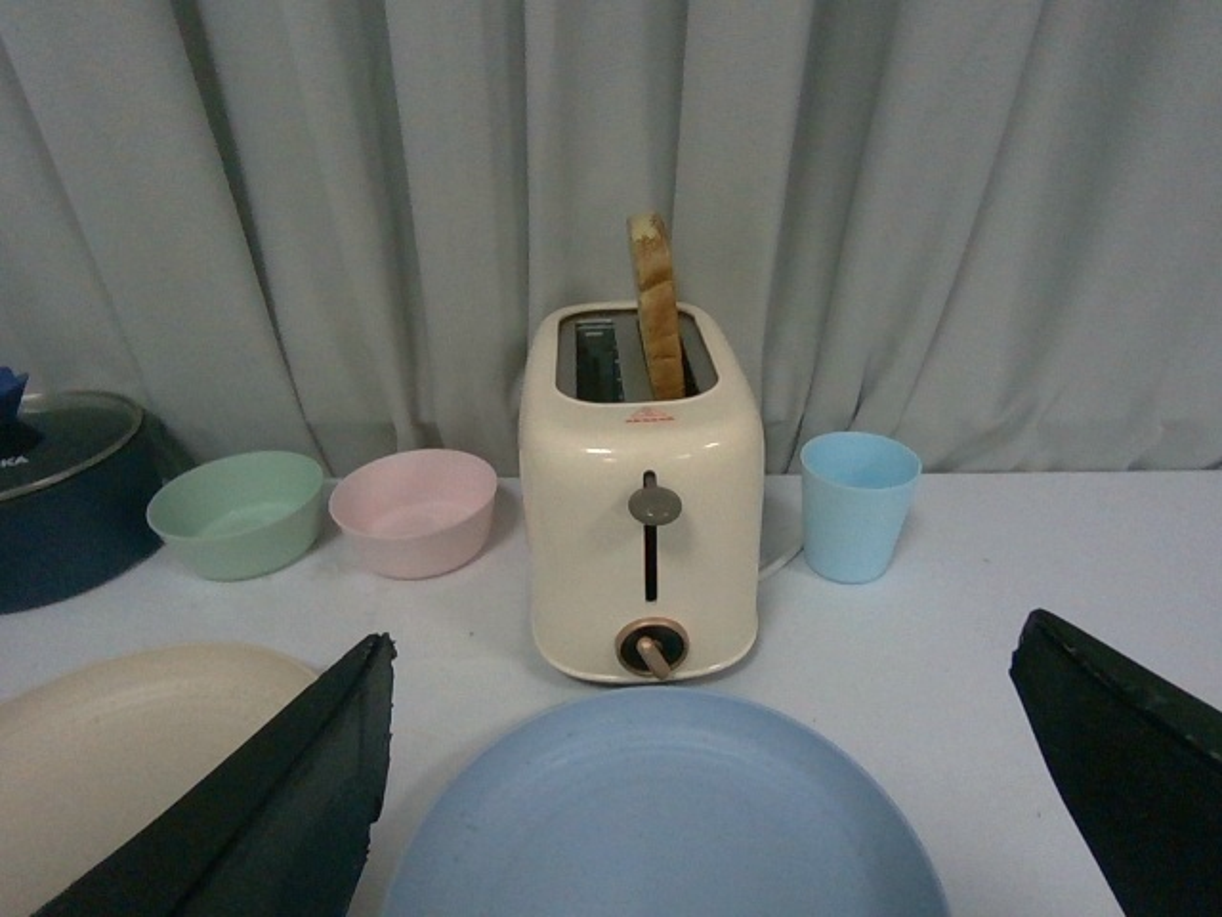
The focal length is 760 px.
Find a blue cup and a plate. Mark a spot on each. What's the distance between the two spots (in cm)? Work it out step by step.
Blue cup: pixel (881, 467), depth ≈ 49.8 cm
Plate: pixel (638, 801), depth ≈ 35.7 cm
Gap in the image plane ≈ 22.7 cm
Depth gap = 49.8 − 35.7 = 14.1 cm
Straight-line distance = √(gap in the image plane² + depth gap²) = √(22.7² + 14.1²) = 26.7 cm
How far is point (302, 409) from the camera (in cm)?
57.5
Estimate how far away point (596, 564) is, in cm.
37.4
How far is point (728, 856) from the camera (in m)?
0.332
